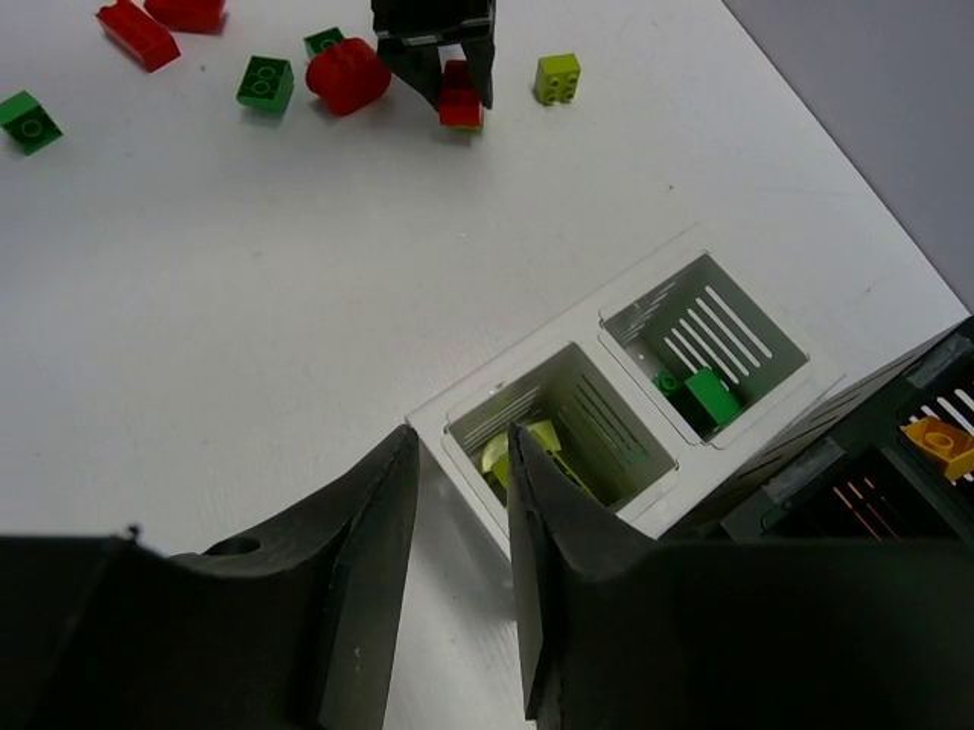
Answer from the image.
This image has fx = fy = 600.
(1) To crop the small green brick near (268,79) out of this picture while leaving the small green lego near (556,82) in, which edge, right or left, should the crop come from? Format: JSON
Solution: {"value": "left"}
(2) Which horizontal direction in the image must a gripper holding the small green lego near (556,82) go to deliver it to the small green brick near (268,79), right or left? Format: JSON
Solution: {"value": "left"}
